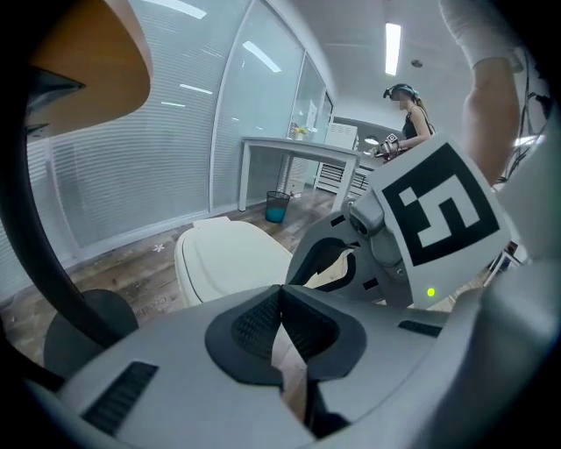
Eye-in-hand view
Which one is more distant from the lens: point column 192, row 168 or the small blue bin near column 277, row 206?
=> The small blue bin near column 277, row 206.
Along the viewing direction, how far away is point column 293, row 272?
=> 0.150 m.
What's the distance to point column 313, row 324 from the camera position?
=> 0.071 m.
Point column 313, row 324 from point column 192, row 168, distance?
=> 1.155 m.
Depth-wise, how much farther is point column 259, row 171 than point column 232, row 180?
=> 0.242 m.
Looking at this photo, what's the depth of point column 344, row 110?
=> 2.768 m.
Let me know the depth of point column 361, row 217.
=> 0.081 m.
